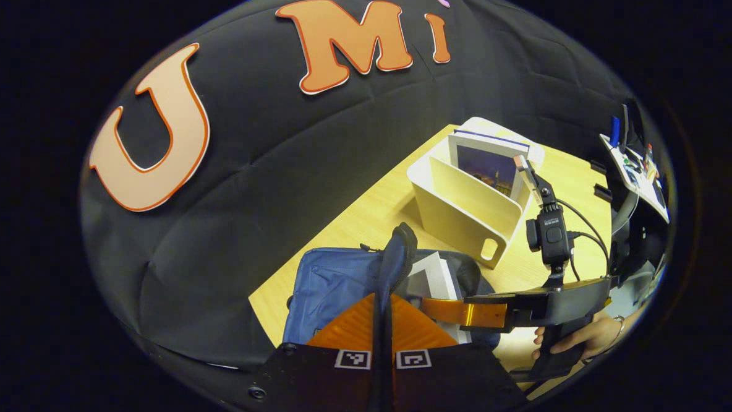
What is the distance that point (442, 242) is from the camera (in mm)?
461

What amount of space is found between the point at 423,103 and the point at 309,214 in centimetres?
58.6

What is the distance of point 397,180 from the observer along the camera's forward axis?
26.05 inches

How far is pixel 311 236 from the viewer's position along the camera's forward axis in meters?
0.591

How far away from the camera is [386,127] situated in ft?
1.832

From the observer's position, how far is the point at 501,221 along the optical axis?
343 millimetres

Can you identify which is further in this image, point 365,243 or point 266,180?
point 365,243

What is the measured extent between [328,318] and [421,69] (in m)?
0.826

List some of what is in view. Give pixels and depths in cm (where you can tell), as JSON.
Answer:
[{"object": "cream bookshelf", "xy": [463, 206]}, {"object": "tabletop", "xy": [377, 206], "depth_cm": 60.8}, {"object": "open blue schoolbag", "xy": [339, 283], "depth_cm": 35.7}]

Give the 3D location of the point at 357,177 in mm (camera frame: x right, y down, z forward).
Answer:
(-26, -100, 600)

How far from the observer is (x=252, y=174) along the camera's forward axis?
14.09 inches

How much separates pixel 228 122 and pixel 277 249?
40.3 centimetres

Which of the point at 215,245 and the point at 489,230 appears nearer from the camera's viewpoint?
the point at 489,230

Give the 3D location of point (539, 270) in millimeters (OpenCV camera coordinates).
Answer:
(380, 156, 285)

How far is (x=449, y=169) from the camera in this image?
38.5 cm

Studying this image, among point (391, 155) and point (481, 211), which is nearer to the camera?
point (481, 211)

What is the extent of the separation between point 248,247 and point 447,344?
511mm

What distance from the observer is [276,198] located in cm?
43.4
